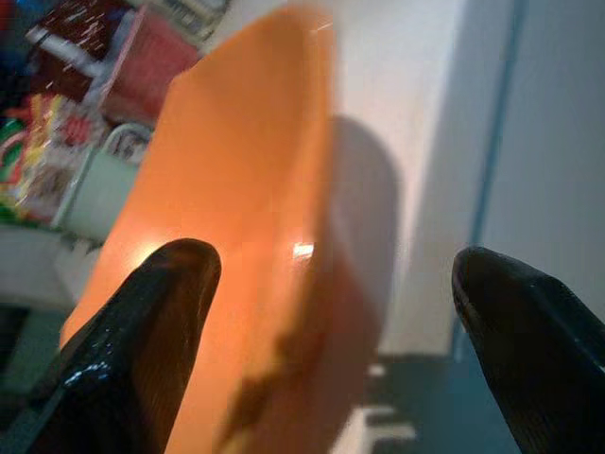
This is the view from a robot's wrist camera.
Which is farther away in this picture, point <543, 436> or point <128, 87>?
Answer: point <128, 87>
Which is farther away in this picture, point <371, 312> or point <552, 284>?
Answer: point <371, 312>
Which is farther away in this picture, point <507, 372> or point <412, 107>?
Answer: point <412, 107>
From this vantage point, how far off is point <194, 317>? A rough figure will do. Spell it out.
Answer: three inches
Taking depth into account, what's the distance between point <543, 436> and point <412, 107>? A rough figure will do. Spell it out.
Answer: four inches
